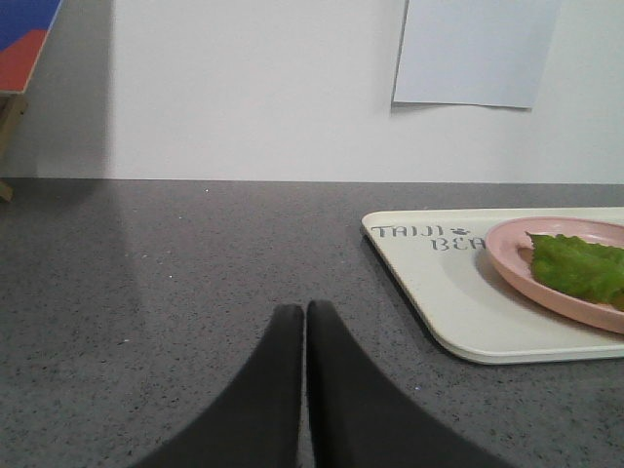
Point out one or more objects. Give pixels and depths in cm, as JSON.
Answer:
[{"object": "tray", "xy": [439, 292], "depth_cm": 40.0}]

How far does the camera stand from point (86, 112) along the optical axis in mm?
672

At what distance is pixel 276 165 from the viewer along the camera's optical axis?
718 millimetres

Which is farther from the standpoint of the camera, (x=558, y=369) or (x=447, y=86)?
(x=447, y=86)

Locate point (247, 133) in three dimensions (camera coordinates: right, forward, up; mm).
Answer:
(-80, 698, 113)

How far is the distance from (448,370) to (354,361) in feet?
0.809

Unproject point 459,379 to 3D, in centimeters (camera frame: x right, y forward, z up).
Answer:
(9.8, 30.0, -10.5)

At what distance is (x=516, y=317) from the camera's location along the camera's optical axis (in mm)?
367

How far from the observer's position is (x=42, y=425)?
9.80 inches

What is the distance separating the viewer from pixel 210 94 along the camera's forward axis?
675mm

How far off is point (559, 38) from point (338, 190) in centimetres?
37.1

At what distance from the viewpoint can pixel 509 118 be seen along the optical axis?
712 millimetres

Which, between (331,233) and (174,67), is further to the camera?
(174,67)

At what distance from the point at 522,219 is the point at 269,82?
0.376m

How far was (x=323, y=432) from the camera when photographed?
80 millimetres

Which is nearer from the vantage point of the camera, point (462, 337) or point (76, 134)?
point (462, 337)

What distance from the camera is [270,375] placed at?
8.2cm

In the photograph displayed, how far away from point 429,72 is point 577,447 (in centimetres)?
52.8
